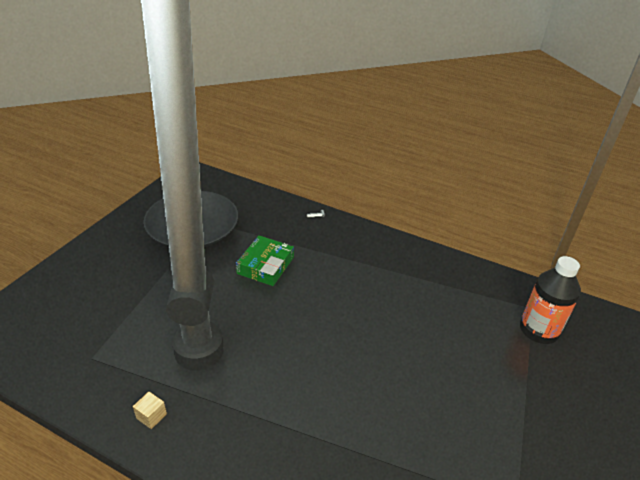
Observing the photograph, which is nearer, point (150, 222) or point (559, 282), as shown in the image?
point (559, 282)

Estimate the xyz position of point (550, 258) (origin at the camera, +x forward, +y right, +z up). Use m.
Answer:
(2.446, 1.025, -0.082)

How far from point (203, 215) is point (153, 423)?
1.491ft

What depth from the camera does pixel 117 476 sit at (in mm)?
1604

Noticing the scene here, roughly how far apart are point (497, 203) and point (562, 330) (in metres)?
1.987

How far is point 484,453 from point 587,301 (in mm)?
377

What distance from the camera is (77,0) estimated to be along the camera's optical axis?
3.090 meters

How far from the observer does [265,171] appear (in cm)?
288.8

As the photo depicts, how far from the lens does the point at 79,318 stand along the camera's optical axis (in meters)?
0.868

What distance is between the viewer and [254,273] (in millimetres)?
938

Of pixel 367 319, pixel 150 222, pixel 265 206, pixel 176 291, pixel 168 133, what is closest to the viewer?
pixel 168 133

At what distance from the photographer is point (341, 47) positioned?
3833 millimetres

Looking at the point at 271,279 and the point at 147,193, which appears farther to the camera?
the point at 147,193

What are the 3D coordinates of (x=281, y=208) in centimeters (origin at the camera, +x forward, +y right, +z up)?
(111.4, -7.8, 6.4)

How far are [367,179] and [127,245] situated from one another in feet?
6.517

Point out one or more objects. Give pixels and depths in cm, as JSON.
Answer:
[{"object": "box", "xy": [265, 260], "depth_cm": 94.8}]

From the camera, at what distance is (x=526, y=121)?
3.462m

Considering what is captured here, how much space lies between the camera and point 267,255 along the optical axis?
3.143ft
